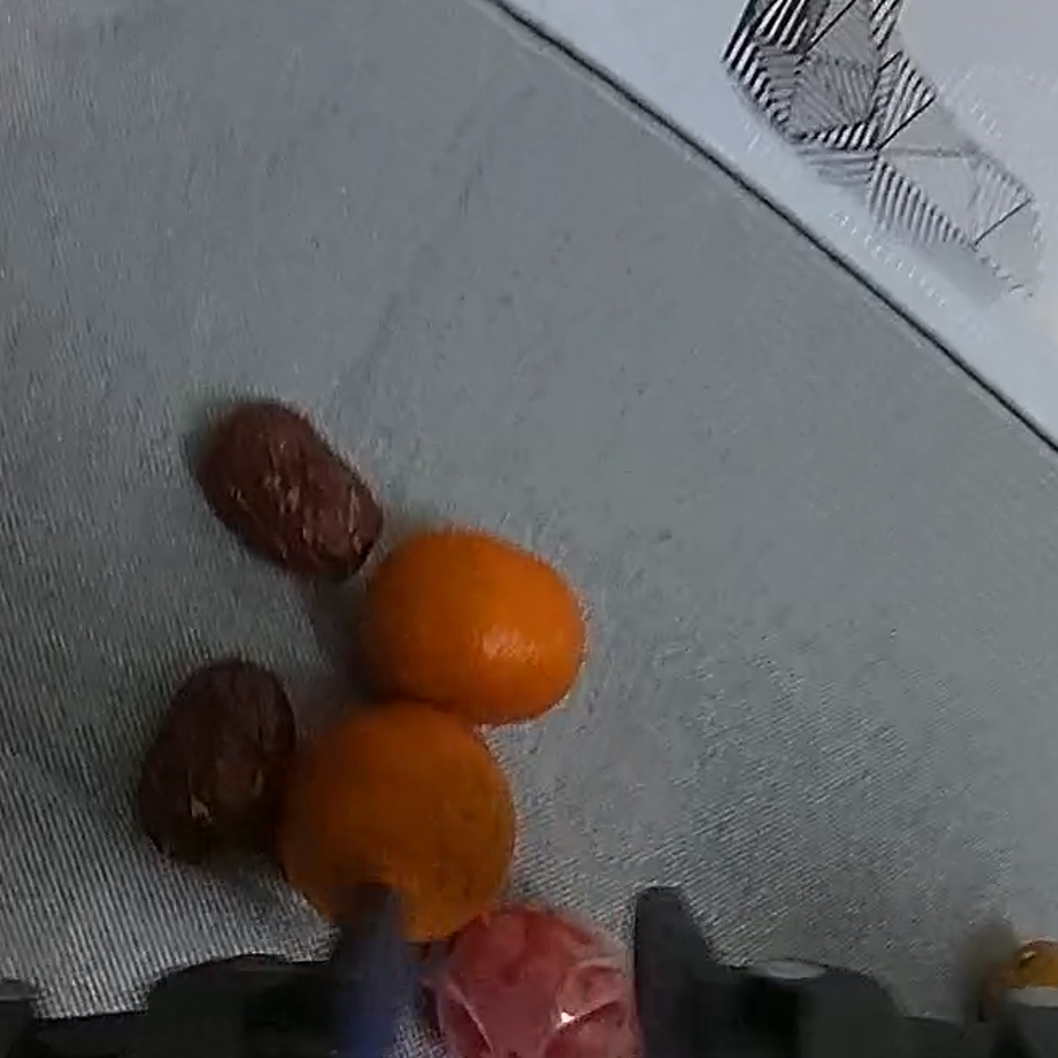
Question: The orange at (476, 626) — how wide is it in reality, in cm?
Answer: 3.8 cm

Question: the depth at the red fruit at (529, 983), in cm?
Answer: 18.6 cm

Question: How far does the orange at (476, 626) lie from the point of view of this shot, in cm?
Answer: 18.9 cm

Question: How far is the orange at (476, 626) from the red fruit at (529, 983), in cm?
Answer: 5.8 cm

